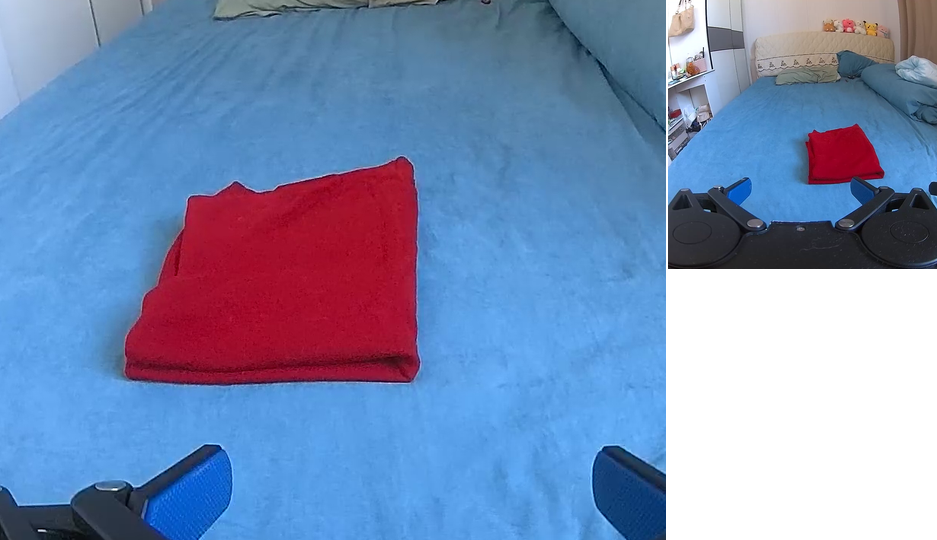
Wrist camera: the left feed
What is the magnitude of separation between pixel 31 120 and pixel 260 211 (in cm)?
75.3

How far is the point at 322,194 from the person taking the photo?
605 mm

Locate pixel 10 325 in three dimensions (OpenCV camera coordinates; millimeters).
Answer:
(-333, 47, 512)

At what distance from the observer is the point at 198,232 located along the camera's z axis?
576mm

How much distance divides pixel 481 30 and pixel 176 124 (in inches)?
30.02

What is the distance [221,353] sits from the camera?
433 millimetres

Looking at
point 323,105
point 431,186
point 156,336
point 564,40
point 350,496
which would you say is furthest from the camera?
point 564,40

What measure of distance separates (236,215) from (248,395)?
24.8cm

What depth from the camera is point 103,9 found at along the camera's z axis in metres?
1.620

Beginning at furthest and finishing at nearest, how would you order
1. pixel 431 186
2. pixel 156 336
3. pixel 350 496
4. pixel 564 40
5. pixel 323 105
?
pixel 564 40
pixel 323 105
pixel 431 186
pixel 156 336
pixel 350 496

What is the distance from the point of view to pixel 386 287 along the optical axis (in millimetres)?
482

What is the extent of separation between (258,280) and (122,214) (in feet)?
0.888

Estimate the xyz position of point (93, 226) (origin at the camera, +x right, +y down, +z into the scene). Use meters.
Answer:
(-0.300, -0.060, 0.661)

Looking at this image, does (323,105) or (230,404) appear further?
(323,105)

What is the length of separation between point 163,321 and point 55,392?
113 millimetres

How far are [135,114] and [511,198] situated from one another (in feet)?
2.316

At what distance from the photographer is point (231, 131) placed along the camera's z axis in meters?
0.847

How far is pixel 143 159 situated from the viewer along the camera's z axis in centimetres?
80.5

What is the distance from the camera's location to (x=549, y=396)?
1.241 ft

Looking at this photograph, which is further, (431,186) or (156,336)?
(431,186)

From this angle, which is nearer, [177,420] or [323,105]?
[177,420]

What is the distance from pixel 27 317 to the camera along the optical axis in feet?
1.708

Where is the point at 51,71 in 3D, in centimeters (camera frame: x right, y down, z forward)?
(-80.1, -57.0, 138.3)
